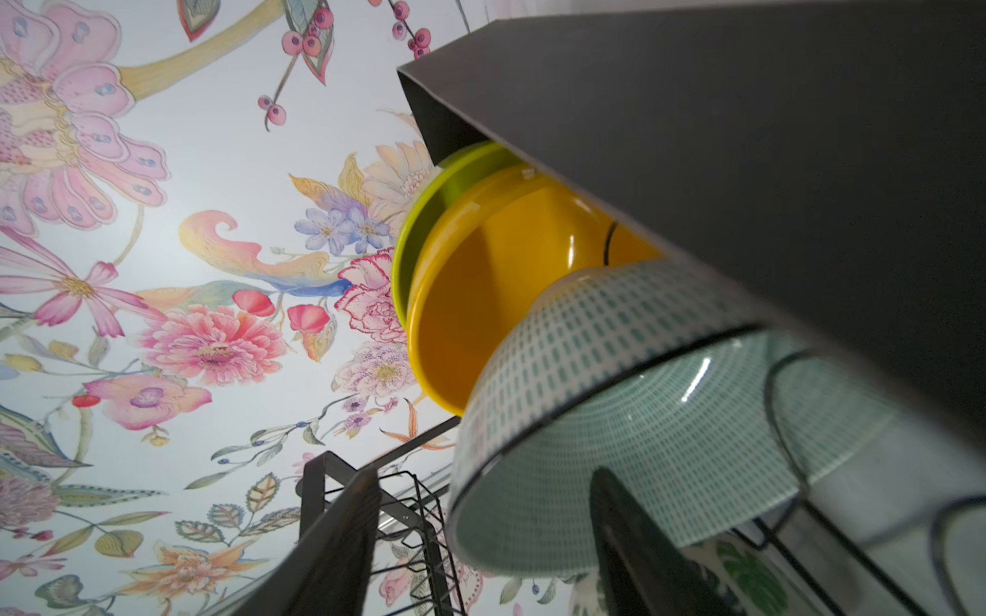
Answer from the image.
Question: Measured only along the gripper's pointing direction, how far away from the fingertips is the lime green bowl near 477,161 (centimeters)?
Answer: ~7.5 cm

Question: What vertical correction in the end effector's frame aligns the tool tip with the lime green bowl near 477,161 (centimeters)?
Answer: up 7.1 cm

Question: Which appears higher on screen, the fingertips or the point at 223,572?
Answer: the fingertips

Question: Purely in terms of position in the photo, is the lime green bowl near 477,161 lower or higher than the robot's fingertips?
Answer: higher

